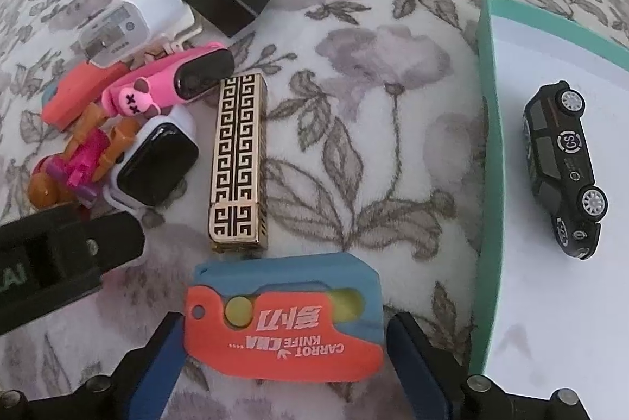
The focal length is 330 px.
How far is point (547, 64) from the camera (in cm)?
12.9
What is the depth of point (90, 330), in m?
0.144
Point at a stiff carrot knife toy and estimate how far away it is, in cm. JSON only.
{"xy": [297, 318], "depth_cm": 9.9}
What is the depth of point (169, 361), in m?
0.093
